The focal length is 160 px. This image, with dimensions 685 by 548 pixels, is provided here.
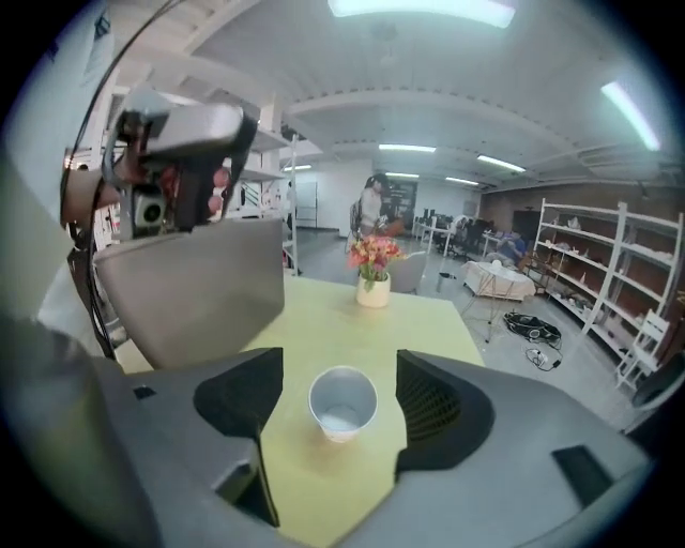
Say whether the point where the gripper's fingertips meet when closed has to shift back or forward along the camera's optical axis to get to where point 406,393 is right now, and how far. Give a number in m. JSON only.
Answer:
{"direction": "back", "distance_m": 0.041}

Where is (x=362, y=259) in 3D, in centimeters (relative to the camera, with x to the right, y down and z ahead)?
(5.8, -2.8, 38.4)

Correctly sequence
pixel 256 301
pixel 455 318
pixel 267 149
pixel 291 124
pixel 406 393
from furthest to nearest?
pixel 291 124 > pixel 267 149 > pixel 455 318 > pixel 256 301 > pixel 406 393

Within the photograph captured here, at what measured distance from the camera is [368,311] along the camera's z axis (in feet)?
1.441

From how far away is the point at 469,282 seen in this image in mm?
2350

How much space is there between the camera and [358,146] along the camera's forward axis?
3909 mm

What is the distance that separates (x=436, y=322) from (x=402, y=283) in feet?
6.071

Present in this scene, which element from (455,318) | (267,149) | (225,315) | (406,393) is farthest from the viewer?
(267,149)

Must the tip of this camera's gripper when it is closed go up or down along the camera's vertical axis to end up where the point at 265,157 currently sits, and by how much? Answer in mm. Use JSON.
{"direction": "up", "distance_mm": 1772}

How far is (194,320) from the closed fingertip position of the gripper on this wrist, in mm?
223

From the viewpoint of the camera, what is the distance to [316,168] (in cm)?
552.0

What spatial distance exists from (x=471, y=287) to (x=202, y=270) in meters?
3.225

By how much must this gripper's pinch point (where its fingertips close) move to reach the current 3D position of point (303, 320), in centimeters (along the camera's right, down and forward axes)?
(-8.3, 7.4, 29.1)

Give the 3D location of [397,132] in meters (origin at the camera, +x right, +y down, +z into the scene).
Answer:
(1.399, -3.287, 2.970)

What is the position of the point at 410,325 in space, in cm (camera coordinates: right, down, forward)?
(18.7, 14.2, 38.5)

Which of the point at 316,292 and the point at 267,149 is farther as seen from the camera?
the point at 267,149

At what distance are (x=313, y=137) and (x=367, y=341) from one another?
4485mm

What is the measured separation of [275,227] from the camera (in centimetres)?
34.6

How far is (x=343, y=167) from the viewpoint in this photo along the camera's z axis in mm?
5354

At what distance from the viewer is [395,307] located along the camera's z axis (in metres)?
0.461

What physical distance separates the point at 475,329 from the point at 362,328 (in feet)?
6.258

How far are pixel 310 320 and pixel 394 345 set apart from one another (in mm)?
210

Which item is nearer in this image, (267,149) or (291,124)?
(267,149)

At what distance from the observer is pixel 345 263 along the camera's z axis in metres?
3.484

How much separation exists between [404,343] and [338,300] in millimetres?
232

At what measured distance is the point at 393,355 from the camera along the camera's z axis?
0.984 feet
